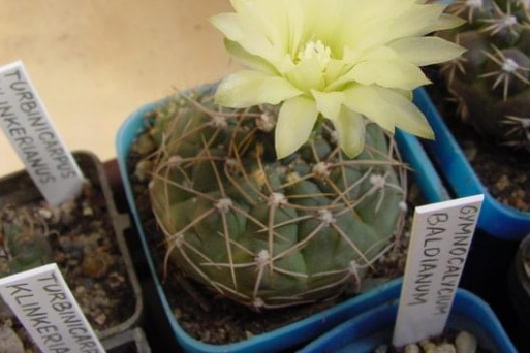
the flower petal located at (384,71) est. width:
0.8 centimetres
the yellow cactus flower distance from viewpoint:
25.9 centimetres
estimated depth of the flower petal located at (384,71):
24.3 centimetres
the white plastic tag located at (434,266) aperture needed:
1.3 centimetres
